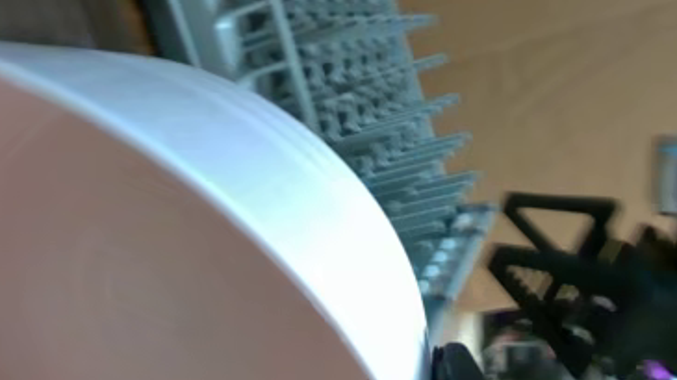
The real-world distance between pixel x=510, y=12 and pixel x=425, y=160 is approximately 32.2cm.
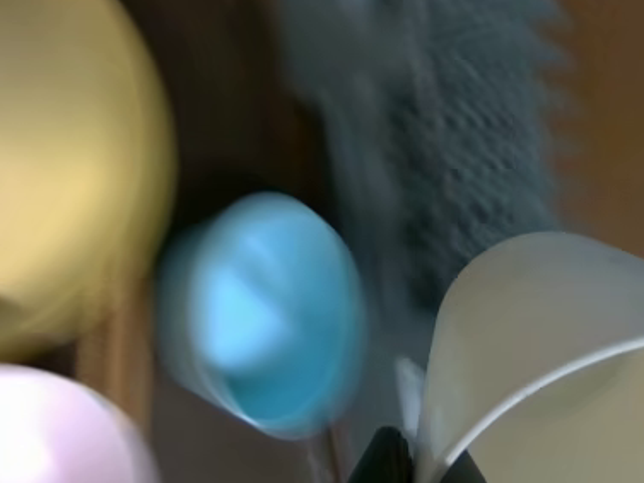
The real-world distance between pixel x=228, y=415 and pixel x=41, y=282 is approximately 13.1cm.
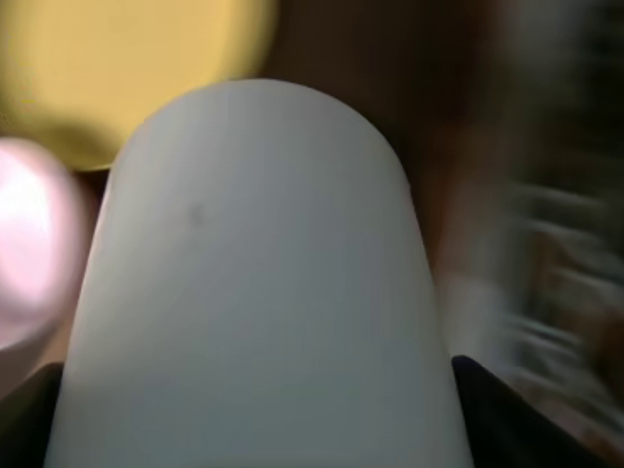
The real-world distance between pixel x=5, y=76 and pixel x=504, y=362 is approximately 33.9cm.
